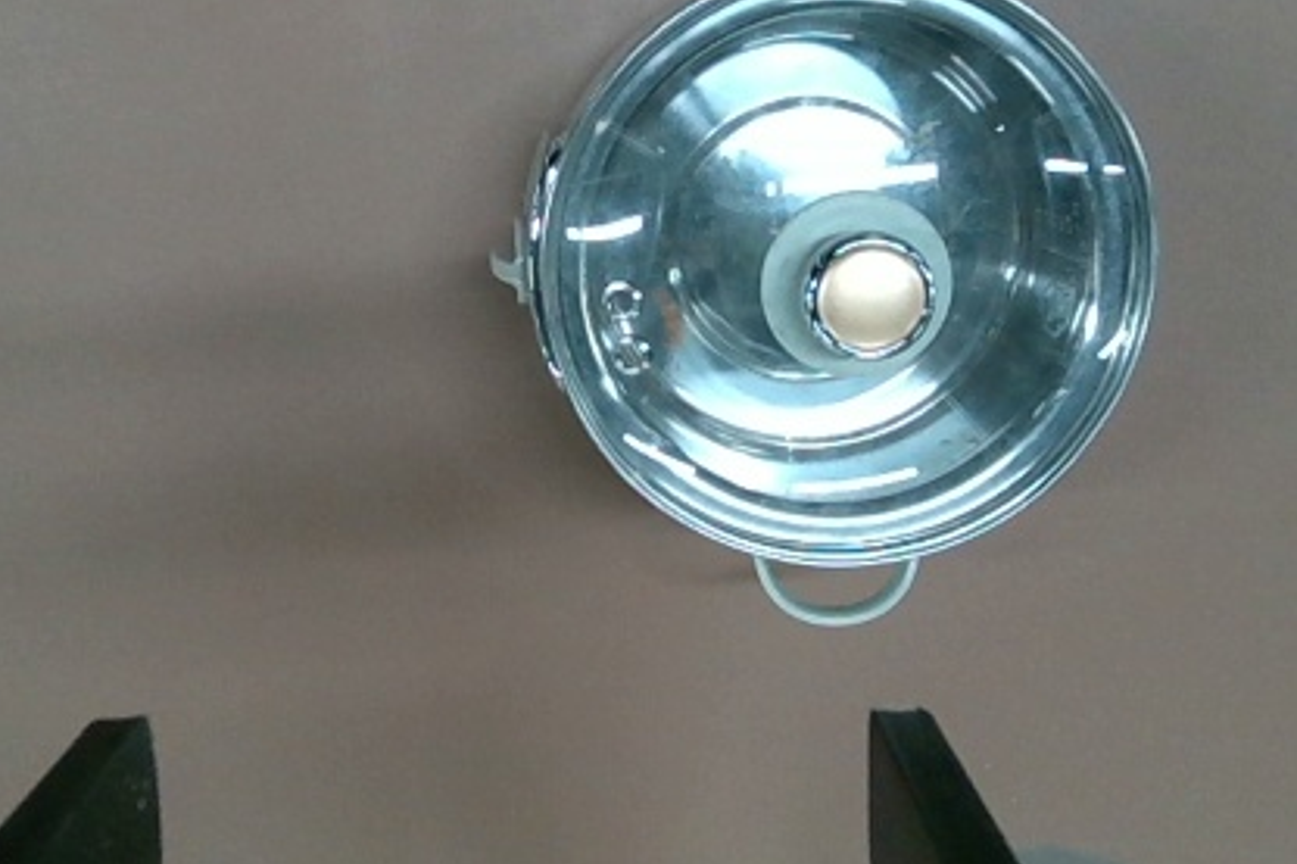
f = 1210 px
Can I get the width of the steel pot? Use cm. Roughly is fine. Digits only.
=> 24
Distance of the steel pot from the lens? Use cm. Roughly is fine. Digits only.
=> 43
